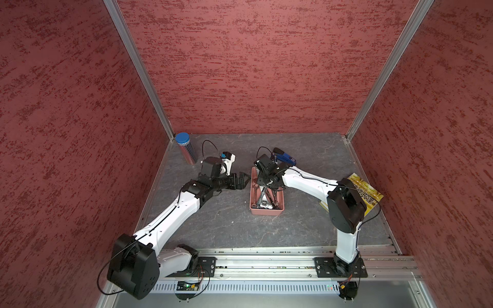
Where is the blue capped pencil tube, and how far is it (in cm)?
(182, 139), 93.7 cm
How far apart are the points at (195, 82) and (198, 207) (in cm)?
68.4
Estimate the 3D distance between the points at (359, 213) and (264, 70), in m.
0.74
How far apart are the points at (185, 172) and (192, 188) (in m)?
0.51
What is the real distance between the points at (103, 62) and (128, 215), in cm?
64.5
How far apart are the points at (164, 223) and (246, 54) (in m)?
0.77
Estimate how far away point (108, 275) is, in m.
0.42
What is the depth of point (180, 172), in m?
1.05
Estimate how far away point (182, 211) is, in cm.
50.8
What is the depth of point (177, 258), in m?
0.57
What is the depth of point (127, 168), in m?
0.83
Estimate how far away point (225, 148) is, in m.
1.17
